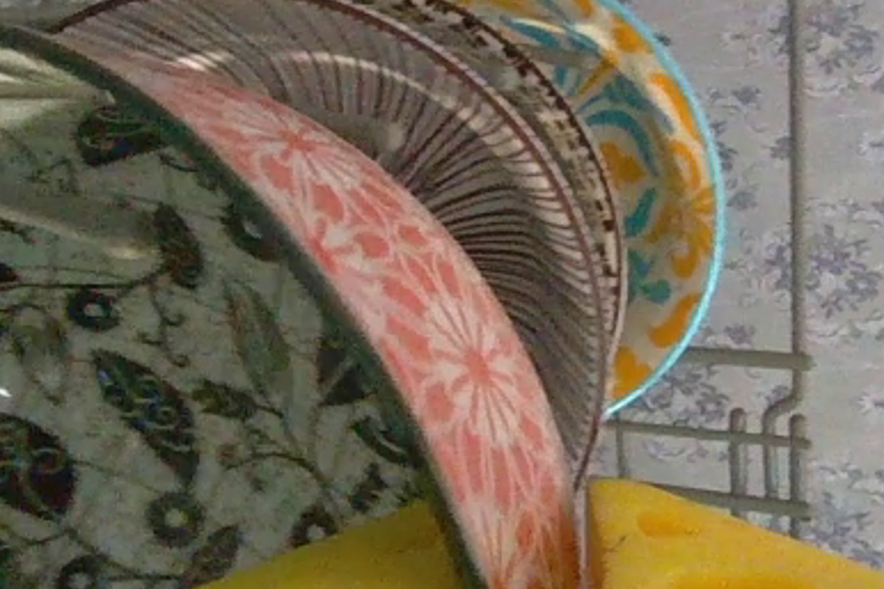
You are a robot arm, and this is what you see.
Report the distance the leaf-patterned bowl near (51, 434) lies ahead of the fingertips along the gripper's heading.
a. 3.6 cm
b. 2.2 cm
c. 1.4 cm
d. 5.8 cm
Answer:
a
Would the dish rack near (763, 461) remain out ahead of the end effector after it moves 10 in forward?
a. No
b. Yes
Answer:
a
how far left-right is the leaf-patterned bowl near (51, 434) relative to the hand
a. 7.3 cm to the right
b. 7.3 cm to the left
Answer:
b
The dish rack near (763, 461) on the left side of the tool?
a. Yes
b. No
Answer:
b
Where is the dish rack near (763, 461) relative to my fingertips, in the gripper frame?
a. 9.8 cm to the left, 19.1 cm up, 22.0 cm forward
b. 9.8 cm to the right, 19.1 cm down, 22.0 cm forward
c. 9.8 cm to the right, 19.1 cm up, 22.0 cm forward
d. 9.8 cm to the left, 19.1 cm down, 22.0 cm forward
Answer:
b
